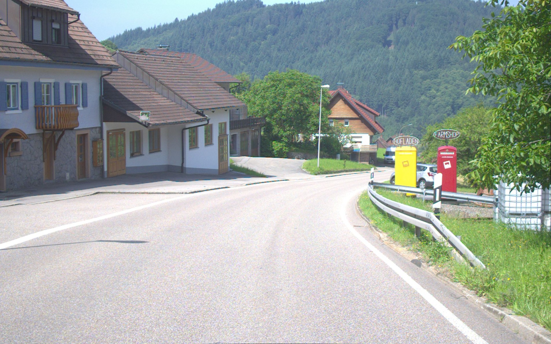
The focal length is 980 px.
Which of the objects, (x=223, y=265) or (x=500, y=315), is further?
(x=223, y=265)

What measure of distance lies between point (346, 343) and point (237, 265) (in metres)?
5.86

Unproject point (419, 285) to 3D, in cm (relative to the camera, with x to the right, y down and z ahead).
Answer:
(180, 142, 1209)

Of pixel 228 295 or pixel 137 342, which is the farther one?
pixel 228 295

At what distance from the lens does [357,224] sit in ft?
80.1

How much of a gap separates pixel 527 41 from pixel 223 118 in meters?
58.5

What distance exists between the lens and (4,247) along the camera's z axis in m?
15.7

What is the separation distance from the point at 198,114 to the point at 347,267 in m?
47.4

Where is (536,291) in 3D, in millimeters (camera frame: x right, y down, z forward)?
(2637, 1231, 9879)

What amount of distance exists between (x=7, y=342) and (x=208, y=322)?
1809mm

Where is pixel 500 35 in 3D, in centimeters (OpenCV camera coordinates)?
(330, -192, 1430)

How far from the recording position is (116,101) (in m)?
53.0

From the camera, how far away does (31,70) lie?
43508 mm

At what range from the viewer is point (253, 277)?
12404 millimetres

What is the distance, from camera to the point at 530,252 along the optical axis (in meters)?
12.5

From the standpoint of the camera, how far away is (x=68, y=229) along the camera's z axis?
19.4 metres

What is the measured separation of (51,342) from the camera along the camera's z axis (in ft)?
25.9

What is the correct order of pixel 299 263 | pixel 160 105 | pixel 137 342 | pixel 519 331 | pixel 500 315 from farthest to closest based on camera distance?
pixel 160 105 > pixel 299 263 > pixel 500 315 > pixel 519 331 > pixel 137 342

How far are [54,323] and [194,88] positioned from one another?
57844mm

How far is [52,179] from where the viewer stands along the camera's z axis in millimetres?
45680

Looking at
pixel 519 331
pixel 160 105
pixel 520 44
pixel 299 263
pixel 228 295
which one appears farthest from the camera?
pixel 160 105

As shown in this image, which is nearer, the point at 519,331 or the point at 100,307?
the point at 519,331

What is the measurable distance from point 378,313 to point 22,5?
36.7 m
